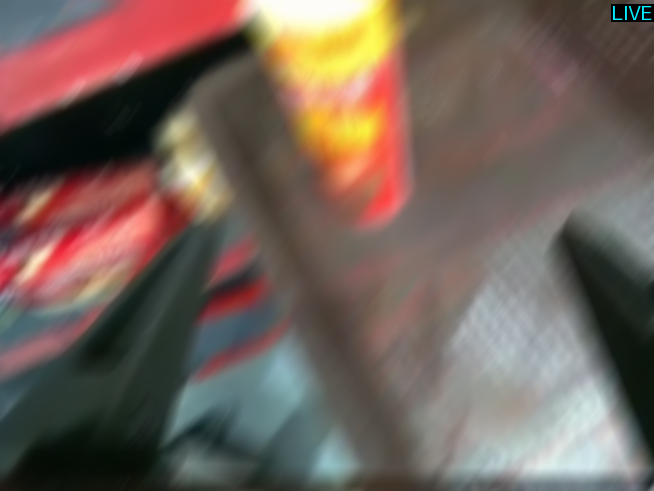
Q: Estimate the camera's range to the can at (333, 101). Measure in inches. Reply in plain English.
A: The depth of the can at (333, 101) is 9.6 inches.
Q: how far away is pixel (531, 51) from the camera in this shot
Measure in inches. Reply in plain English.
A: The range from the camera to pixel (531, 51) is 16.8 inches.
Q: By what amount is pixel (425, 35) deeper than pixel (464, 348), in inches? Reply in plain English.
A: In this image, pixel (425, 35) is behind pixel (464, 348) by roughly 2.6 inches.
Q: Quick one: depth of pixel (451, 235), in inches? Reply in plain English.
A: Seen from the camera, pixel (451, 235) lies at a depth of 15.3 inches.
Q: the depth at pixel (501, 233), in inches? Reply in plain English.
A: The distance from the camera to pixel (501, 233) comes out to 15.0 inches.
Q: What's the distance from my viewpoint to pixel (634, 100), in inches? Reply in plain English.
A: From the viewpoint of this photo, pixel (634, 100) is 14.5 inches away.
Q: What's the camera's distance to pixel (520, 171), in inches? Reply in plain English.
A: From the lens, pixel (520, 171) is about 15.6 inches away.
